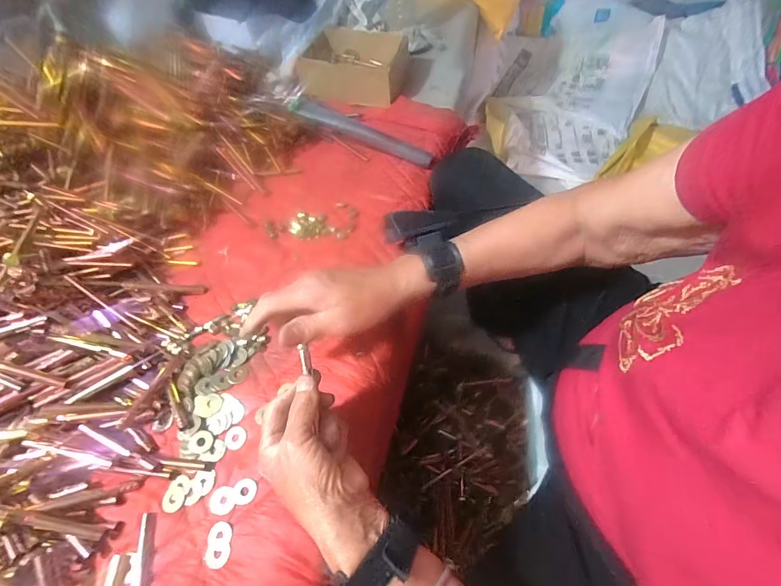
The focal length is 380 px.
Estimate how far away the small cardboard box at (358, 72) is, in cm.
72.9
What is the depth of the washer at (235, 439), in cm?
38.5
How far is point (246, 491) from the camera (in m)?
0.357
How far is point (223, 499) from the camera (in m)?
0.353
